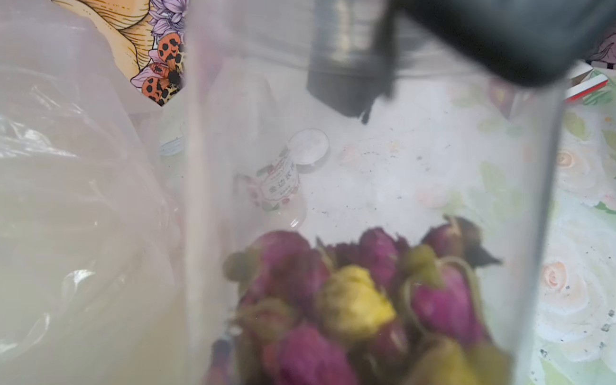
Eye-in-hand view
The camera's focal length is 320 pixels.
### Camera-to-surface at (63, 59) range (m)? Format: JSON
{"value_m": 0.163}

### Find the real distance, not the image one, between the surface at (47, 65) and the surface at (37, 100). Measure in m. Format: JSON
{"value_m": 0.025}

### Determine the distance from the surface at (587, 123) to the surface at (162, 211). Measure in m. Format: JSON
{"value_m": 0.504}

### I'm trying to figure out if the surface at (587, 123) or the surface at (32, 369) is closer to the camera. Which? Format: JSON
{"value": "surface at (32, 369)"}

### What's the depth to the surface at (47, 65) (m)? Format: JSON
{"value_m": 0.156}

